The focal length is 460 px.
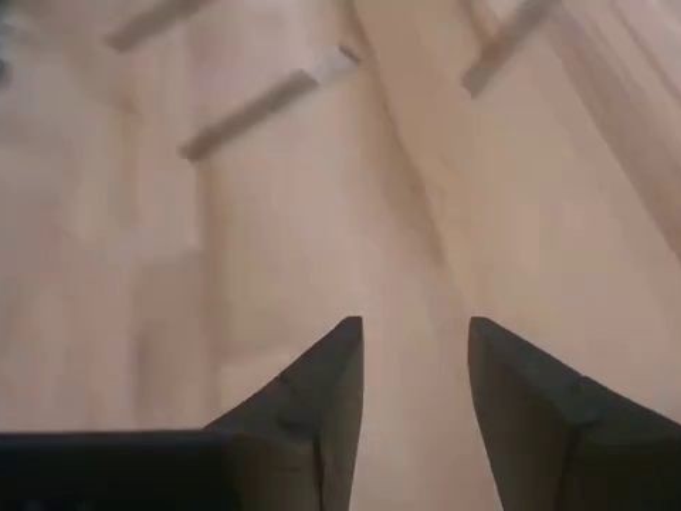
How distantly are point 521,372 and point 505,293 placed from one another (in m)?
0.169

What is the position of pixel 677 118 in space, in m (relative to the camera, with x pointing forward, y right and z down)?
(0.251, 0.196, -0.080)

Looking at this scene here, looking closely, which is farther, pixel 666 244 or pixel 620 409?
pixel 666 244

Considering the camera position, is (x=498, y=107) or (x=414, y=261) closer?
(x=414, y=261)

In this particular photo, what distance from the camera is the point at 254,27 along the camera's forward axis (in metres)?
0.374

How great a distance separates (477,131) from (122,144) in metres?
0.256

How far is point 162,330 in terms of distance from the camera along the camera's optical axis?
0.277 meters

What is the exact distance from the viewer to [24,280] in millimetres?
319

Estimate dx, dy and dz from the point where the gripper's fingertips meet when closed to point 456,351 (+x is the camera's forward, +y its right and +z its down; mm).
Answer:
(121, 40, 29)

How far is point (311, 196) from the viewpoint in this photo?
0.291 metres

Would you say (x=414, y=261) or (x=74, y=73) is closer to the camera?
(x=414, y=261)

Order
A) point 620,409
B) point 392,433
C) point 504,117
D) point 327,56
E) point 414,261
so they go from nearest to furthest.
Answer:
point 620,409 < point 392,433 < point 414,261 < point 504,117 < point 327,56

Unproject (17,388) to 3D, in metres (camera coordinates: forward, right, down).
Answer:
(0.284, -0.189, 0.078)

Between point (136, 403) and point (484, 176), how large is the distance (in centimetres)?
23.5

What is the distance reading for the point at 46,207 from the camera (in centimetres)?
34.3

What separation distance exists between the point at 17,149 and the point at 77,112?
0.053 metres

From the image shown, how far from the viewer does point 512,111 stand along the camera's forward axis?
28.1 cm

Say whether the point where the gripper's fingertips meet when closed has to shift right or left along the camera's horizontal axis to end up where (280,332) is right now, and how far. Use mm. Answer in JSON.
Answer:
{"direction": "left", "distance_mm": 52}

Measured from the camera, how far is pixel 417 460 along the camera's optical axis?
21.2cm

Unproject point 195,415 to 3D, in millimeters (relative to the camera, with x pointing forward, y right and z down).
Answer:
(250, -76, 85)

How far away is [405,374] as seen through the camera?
23.0 centimetres

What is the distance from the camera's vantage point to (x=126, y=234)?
1.029ft

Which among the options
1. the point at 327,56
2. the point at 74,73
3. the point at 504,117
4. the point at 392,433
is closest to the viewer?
the point at 392,433

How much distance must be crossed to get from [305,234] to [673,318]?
0.653ft

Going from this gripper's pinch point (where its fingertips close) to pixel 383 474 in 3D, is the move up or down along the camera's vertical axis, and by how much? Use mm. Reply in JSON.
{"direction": "down", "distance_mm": 84}

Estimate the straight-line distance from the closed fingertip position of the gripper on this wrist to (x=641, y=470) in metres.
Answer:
0.063

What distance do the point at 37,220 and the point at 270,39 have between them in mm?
216
